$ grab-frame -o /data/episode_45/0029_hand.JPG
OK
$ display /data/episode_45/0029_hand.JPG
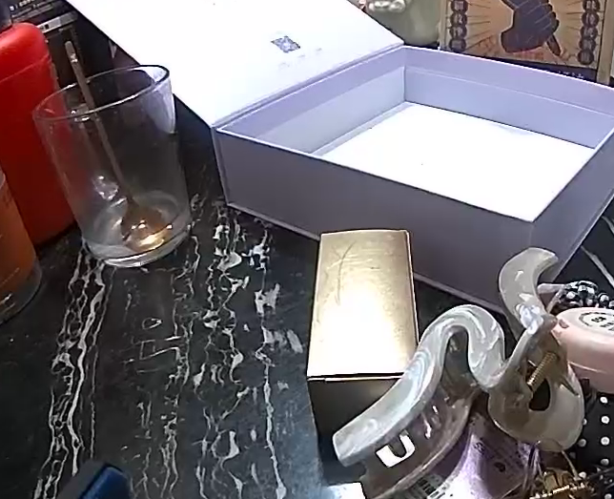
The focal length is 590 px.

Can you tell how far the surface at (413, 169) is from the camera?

41.3 cm.

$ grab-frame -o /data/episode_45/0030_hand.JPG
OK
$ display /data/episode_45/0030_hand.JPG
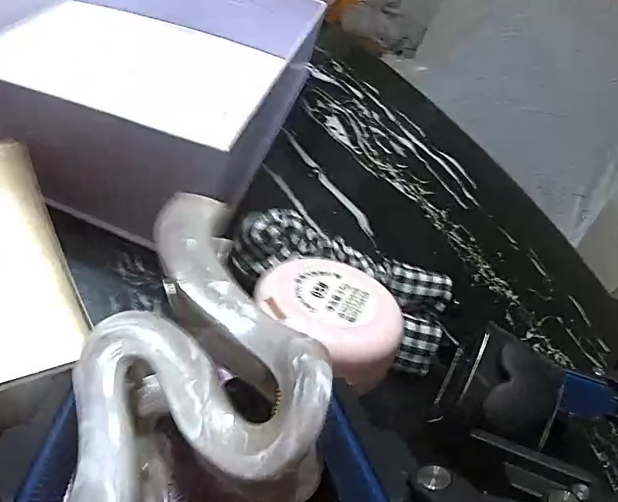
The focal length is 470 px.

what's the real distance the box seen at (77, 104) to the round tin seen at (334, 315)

11.1 cm.

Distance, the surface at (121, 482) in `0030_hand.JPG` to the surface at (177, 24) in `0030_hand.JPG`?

34.4 cm.

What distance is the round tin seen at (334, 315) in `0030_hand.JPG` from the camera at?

13.8 cm.

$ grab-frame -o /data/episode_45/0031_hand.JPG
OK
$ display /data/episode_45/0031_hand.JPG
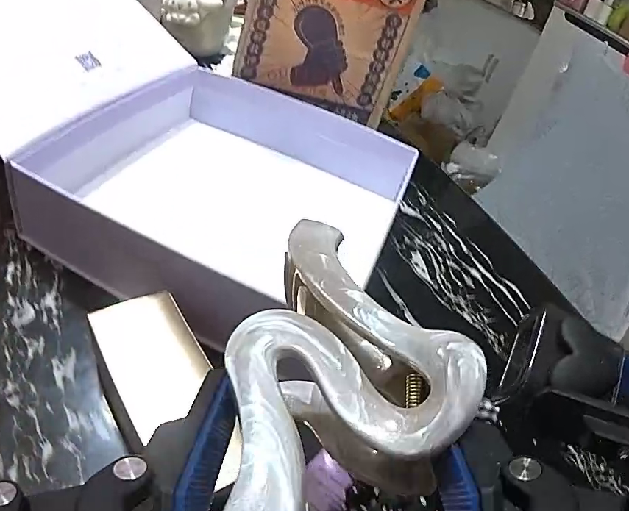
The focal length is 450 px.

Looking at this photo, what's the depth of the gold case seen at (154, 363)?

18.2 cm.

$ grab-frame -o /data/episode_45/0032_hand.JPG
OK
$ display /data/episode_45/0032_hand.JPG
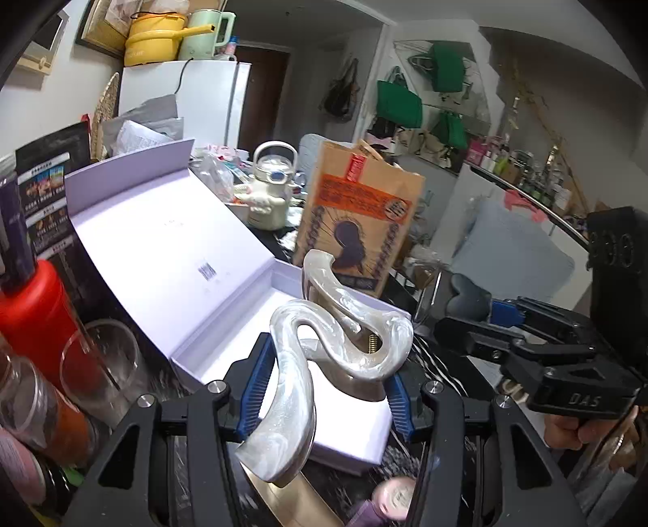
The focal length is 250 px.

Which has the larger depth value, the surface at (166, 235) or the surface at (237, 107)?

The surface at (237, 107).

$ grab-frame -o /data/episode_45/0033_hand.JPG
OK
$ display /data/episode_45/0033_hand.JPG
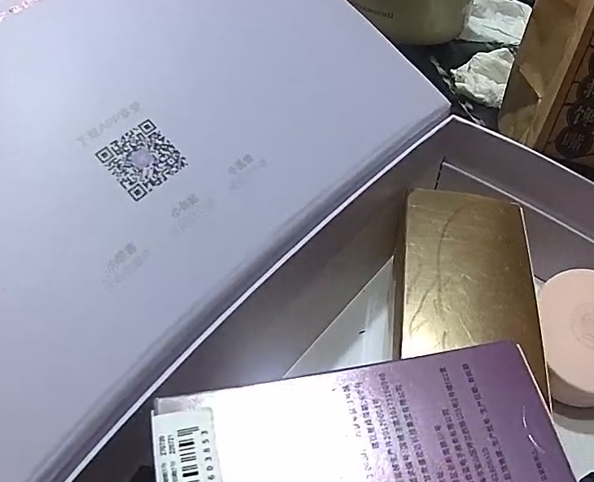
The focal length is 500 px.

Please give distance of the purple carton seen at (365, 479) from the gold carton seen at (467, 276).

7.9 cm.

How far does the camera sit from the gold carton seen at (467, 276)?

14.8 cm.

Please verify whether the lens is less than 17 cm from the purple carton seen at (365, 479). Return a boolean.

True

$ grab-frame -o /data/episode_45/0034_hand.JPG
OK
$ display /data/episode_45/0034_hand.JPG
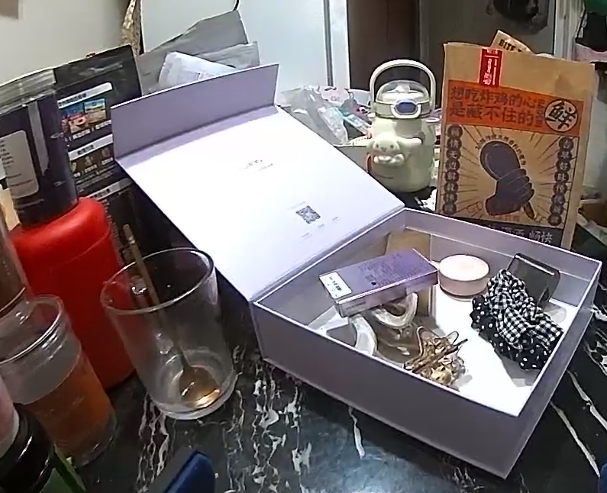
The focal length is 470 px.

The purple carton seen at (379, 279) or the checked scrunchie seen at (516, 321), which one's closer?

The checked scrunchie.

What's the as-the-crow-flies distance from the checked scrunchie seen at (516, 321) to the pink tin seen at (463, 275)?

10.7 cm.

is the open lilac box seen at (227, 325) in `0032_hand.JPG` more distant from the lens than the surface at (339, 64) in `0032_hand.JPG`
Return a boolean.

False

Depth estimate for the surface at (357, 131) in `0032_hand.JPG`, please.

171.6 cm.

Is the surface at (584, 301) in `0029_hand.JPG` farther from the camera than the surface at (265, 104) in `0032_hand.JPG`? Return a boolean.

False

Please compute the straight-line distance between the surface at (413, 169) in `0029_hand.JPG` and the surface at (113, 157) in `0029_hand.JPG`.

21.0 cm.

